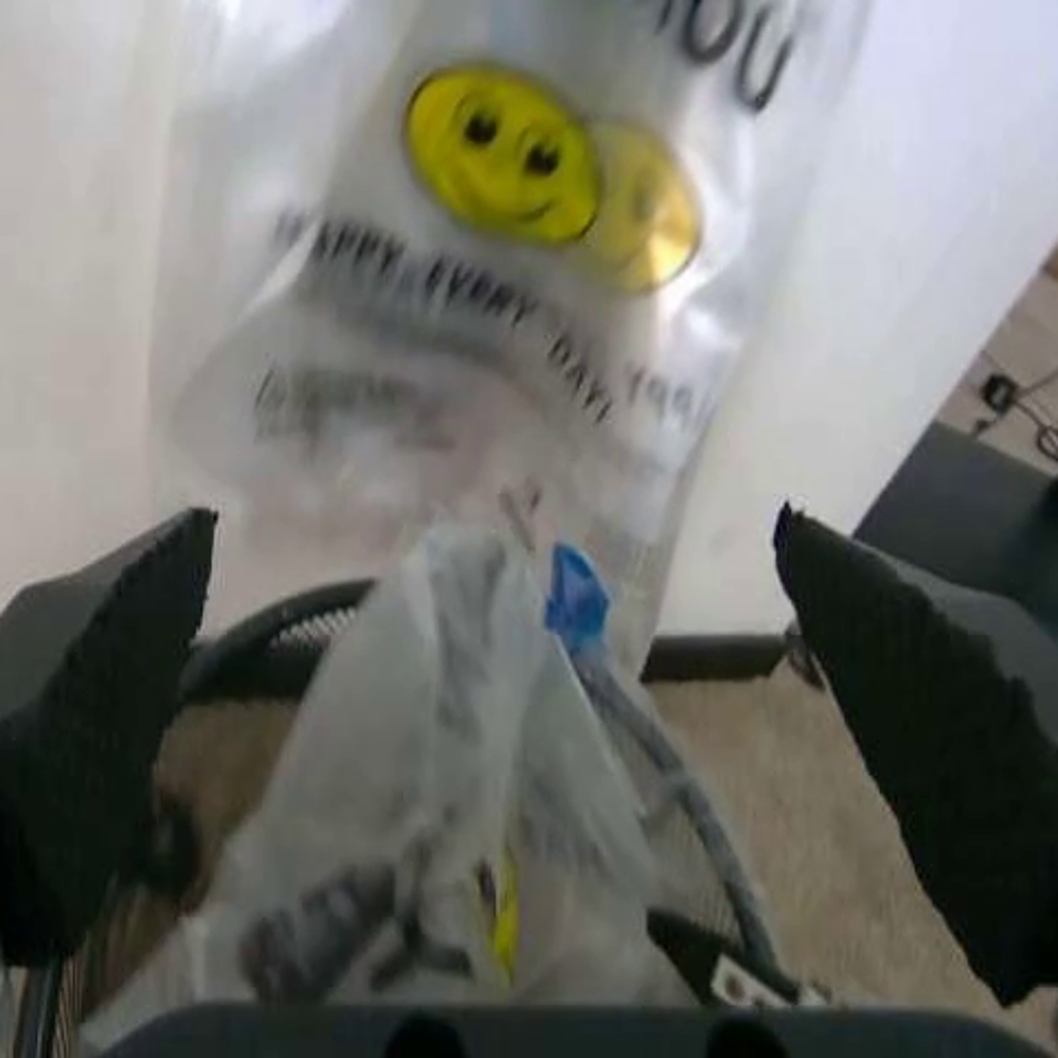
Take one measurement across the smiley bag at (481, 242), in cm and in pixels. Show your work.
Real size ≈ 27.5 cm
Endpoints: (174, 136), (745, 334)
Size in the image = √((745 - 174)² + (334 - 136)²) = 604 px
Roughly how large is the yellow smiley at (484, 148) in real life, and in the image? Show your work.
Real size ≈ 10.1 cm
Endpoints: (405, 132), (598, 171)
Size in the image = √((598 - 405)² + (171 - 132)²) = 197 px
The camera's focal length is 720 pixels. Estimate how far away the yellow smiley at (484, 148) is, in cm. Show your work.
Distance = focal length · real size / size in the image = 720 · 10.1 / 197 = 36.9 cm
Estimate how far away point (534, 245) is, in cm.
39.3
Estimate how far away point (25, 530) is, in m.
0.446
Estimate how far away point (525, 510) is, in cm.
42.4
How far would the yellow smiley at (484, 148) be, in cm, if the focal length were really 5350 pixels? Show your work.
Distance = focal length · real size / size in the image = 5350 · 10.1 / 197 = 274.3 cm
